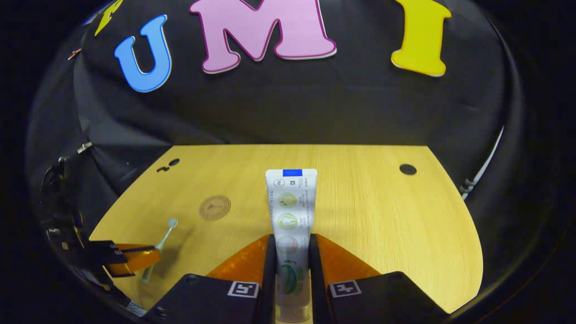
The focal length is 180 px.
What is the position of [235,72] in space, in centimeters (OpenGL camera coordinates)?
(-14.9, 28.3, -43.0)

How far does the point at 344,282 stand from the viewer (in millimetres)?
67

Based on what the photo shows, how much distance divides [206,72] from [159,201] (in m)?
0.476

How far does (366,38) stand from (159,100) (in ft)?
2.351

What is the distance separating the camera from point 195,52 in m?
0.371

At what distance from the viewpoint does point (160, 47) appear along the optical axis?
0.335 meters

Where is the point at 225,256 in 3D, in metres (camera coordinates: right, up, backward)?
(-0.127, -0.219, -0.303)

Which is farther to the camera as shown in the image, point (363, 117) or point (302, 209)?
point (363, 117)

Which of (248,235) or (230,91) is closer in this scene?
(248,235)

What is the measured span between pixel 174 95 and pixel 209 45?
10.05 inches

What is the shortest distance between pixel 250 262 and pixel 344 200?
344 mm

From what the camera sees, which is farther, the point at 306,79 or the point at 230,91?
the point at 230,91

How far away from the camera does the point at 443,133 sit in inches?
17.37

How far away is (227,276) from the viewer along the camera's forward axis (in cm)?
7.8

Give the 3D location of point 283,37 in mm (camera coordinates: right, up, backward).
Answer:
(-12, 345, -339)

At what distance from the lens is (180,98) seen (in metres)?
0.510

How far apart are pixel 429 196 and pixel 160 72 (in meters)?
0.901

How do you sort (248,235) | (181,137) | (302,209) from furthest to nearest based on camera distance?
(181,137), (248,235), (302,209)

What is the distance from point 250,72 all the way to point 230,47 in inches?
4.03

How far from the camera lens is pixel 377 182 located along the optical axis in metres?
0.431

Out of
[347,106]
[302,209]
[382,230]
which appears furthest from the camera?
[347,106]

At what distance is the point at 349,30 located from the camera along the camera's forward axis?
0.985 feet

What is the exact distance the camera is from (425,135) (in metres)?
0.481
